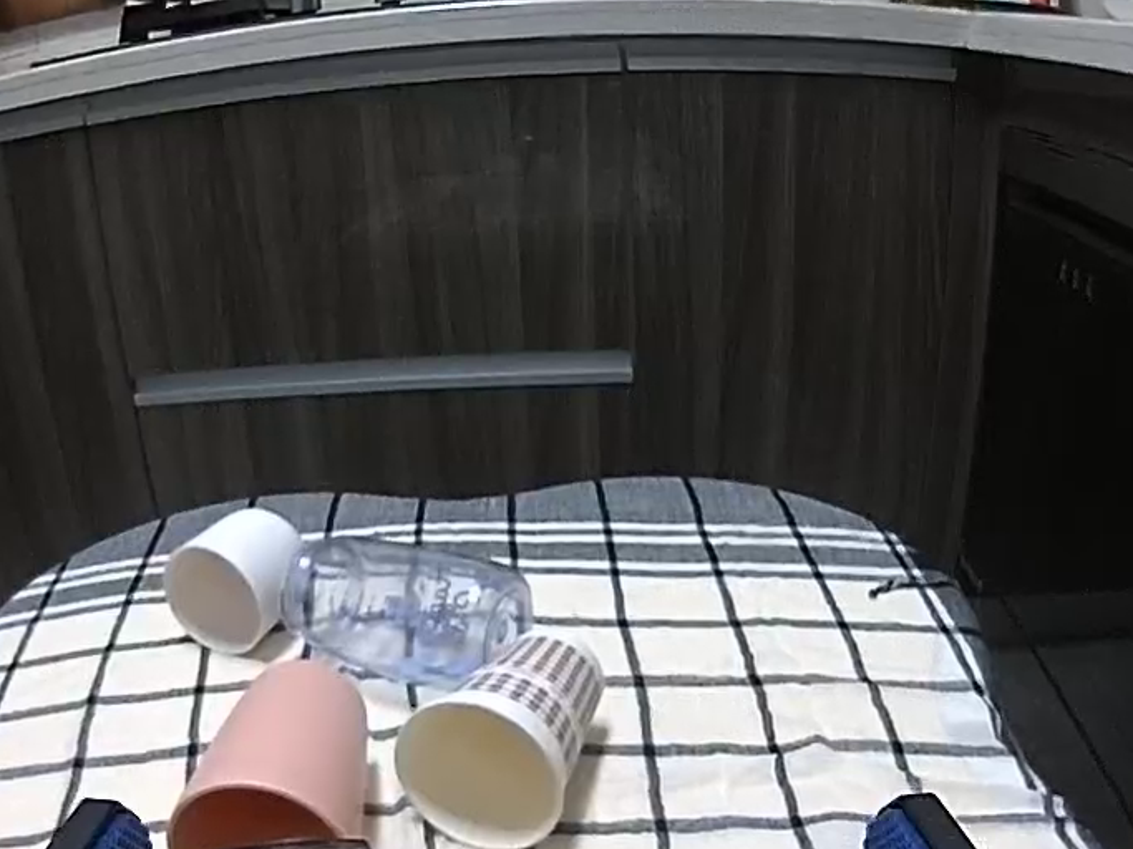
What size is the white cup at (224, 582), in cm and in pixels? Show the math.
Real span ≈ 8.1 cm
Endpoints: (206, 645), (247, 508)
Span in the image = √((247 − 206)² + (645 − 508)²) = 143 px
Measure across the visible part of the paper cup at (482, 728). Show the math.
Real span ≈ 6.5 cm
Endpoints: (421, 708), (575, 760)
Span in the image = √((575 − 421)² + (760 − 708)²) = 163 px
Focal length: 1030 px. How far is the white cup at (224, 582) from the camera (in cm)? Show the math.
Depth = focal length × real span / span in the image = 1030 × 8.1 / 143 = 58.3 cm
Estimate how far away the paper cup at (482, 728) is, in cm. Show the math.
Depth = focal length × real span / span in the image = 1030 × 6.5 / 163 = 41.1 cm
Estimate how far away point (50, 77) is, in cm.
96.5
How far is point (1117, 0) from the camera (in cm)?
83.2
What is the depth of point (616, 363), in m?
1.12
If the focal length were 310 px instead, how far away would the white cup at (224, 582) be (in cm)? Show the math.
Depth = focal length × real span / span in the image = 310 × 8.1 / 143 = 17.6 cm
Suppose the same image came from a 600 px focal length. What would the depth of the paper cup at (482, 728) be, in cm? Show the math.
Depth = focal length × real span / span in the image = 600 × 6.5 / 163 = 23.9 cm
